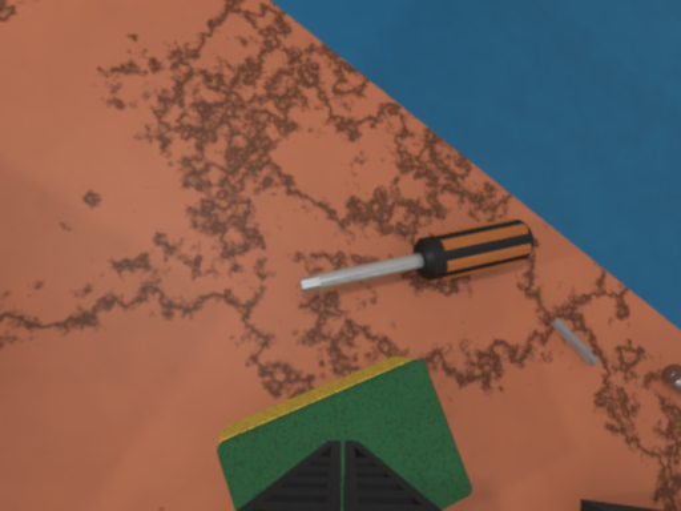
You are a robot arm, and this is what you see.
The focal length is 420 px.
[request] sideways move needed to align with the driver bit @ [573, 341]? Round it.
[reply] right by 0.14 meters
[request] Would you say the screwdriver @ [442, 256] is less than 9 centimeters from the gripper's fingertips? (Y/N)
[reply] N
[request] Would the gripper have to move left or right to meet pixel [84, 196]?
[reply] left
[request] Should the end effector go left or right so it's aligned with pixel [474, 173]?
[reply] right
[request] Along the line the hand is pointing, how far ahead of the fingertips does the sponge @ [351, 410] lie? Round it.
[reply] 0.09 meters
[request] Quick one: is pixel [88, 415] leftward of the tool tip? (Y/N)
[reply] Y
